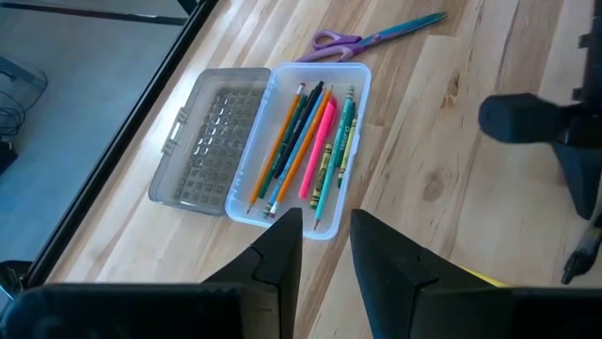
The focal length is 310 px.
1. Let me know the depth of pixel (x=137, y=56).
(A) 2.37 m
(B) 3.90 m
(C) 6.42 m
(A) 2.37 m
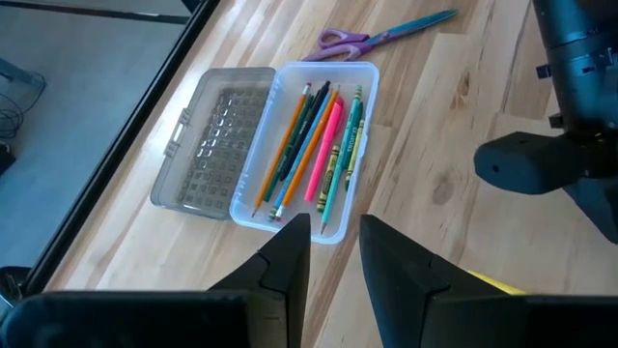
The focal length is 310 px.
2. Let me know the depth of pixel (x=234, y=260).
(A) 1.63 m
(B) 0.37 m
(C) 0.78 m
(B) 0.37 m
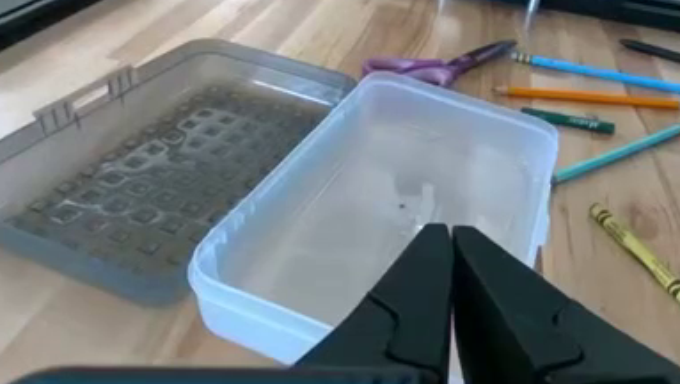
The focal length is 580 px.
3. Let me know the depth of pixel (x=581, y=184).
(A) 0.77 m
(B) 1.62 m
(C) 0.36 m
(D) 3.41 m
(C) 0.36 m
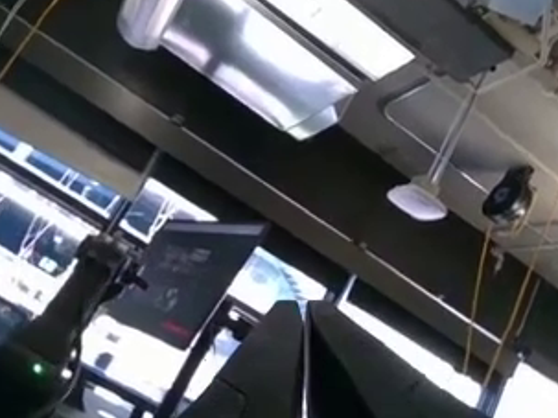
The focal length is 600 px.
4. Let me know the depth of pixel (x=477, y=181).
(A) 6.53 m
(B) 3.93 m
(B) 3.93 m
